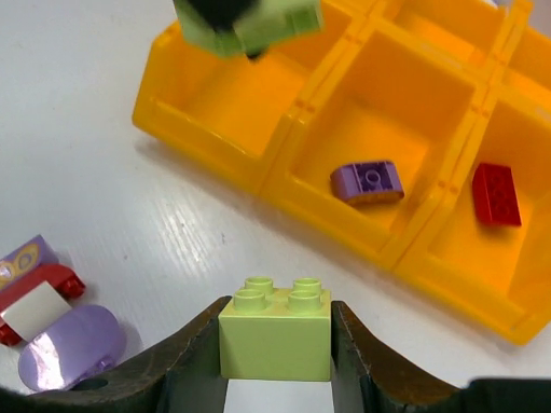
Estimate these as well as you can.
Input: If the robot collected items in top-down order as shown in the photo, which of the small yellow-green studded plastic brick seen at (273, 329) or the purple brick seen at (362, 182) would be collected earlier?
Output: the purple brick
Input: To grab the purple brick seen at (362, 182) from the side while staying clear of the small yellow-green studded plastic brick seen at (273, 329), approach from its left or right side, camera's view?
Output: right
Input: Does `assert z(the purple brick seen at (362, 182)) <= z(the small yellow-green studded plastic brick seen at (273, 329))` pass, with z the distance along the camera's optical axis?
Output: no
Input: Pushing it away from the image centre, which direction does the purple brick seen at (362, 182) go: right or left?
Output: right
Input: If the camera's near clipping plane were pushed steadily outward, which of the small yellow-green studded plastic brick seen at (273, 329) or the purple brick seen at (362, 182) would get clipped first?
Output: the small yellow-green studded plastic brick
